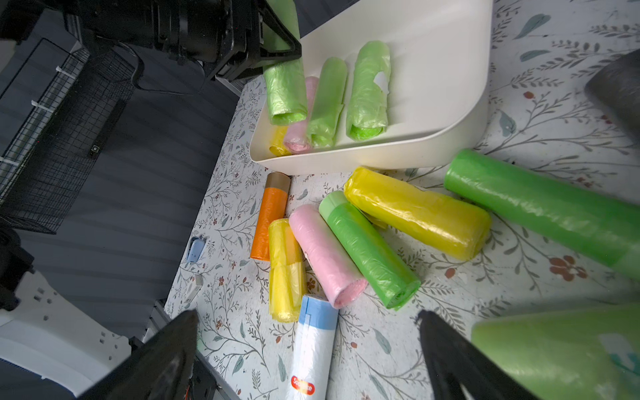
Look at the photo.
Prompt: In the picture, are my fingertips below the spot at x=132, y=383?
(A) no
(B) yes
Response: (A) no

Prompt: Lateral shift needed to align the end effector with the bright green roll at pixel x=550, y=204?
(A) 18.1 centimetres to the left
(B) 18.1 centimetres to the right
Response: (B) 18.1 centimetres to the right

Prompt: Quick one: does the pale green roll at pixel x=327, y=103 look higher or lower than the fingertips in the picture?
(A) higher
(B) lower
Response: (A) higher

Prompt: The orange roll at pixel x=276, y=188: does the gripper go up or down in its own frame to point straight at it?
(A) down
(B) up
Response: (A) down

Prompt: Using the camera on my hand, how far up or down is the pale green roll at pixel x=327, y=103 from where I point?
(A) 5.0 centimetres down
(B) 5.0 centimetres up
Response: (B) 5.0 centimetres up

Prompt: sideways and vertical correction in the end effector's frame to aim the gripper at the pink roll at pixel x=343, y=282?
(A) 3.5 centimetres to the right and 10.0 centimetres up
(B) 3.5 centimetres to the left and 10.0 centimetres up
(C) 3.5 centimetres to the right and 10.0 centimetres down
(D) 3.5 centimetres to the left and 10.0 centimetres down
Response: (C) 3.5 centimetres to the right and 10.0 centimetres down

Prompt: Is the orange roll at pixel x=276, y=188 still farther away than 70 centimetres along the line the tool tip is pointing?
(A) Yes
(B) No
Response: (B) No

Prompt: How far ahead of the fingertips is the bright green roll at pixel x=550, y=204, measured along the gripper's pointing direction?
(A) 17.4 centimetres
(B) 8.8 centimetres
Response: (B) 8.8 centimetres

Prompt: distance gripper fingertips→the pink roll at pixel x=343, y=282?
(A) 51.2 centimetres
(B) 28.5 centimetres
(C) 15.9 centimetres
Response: (C) 15.9 centimetres

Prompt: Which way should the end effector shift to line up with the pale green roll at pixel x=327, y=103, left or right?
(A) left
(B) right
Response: (B) right

